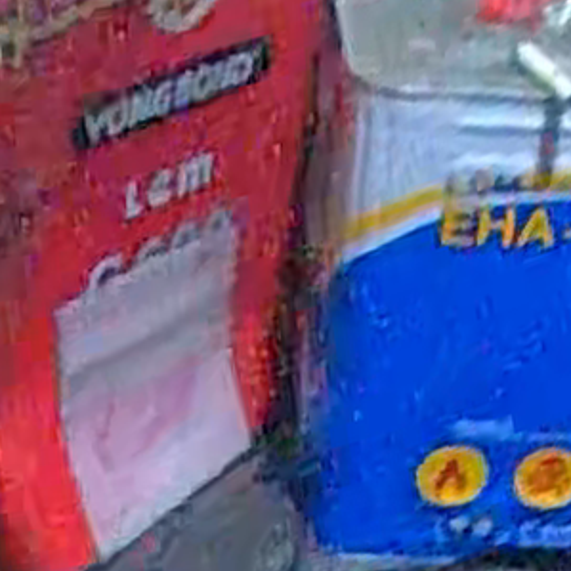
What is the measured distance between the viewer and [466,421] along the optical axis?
729 millimetres

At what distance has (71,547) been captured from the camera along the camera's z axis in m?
0.716

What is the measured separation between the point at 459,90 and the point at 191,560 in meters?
0.259

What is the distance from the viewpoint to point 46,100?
0.666 meters

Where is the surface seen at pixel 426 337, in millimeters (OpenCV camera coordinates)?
(66, 24, 707)

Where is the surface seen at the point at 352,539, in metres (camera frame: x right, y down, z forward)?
(0.034, 0.127, 0.752)

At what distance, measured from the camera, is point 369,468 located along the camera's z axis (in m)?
0.739

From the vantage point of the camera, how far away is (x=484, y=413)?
72.7 cm

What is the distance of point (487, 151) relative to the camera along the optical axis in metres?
0.668

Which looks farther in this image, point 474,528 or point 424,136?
point 474,528

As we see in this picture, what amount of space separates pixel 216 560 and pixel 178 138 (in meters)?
0.210

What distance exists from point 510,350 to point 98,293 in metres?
0.200

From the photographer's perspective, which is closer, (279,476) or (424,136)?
(424,136)

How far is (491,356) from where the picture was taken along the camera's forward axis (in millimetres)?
713

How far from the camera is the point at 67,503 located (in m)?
0.716

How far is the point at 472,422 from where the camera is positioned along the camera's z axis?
73.0cm

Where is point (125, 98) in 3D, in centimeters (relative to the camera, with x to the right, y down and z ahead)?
(-7.2, -8.3, 68.7)

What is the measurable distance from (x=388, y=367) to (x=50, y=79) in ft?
0.673

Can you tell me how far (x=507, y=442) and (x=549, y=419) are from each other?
24 millimetres

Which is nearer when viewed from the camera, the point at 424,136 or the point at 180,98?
the point at 424,136

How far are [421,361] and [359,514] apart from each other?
9.0 centimetres
